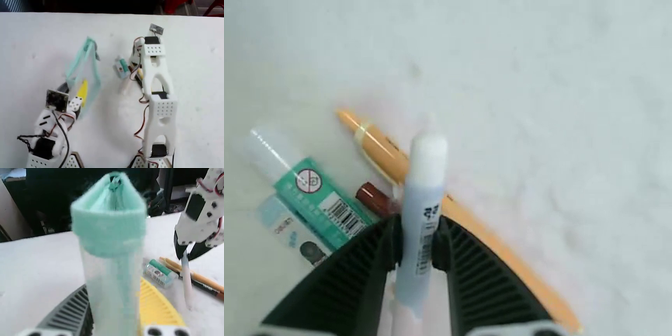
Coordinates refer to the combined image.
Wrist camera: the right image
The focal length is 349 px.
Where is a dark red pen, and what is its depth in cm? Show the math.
Position in the image: (373, 198)
Endpoints: (371, 210), (384, 193)
Size in the image = sqrt((384 - 371)**2 + (210 - 193)**2) = 21 px
Actual size ~ 1.0 cm
Depth = focal length * actual size / size in the image = 349 * 1.0 / 21 = 16.6 cm
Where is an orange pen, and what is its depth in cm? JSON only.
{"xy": [493, 236], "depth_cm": 17.3}
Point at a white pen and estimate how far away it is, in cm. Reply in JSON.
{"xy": [425, 187], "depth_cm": 13.0}
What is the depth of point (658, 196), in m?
0.160
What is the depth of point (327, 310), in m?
0.089
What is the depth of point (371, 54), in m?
0.157
